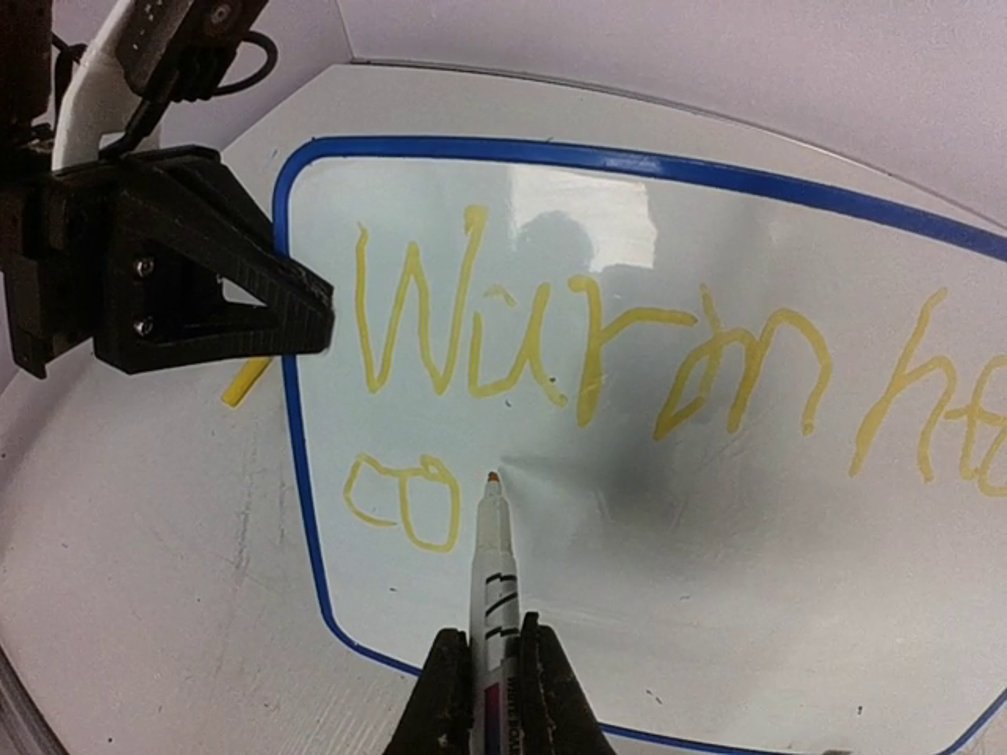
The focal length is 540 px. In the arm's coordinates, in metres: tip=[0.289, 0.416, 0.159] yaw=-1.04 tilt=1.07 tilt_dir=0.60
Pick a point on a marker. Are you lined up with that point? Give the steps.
Marker: at (494, 574)
Where the gripper would land if it went straight down: (545, 680)
Error right in the picture ≈ -0.003 m
Error up in the picture ≈ 0.015 m
Picture right, in the arm's axes = (cos(yaw), sin(yaw)) = (cos(-1.04), sin(-1.04)) = (0.506, -0.862)
Picture up, in the arm's axes = (-sin(yaw), cos(yaw)) = (0.862, 0.506)
Move = error right · picture right + error up · picture up = -0.003 · (0.506, -0.862) + 0.015 · (0.862, 0.506) = (0.011, 0.010) m
Target = tip + move = (0.289, 0.416) + (0.011, 0.010) = (0.300, 0.426) m
Length of the move = √(0.011² + 0.010²) = 0.015 m
Lined up (within 0.02 m)? 0.015 < 0.02, so yes
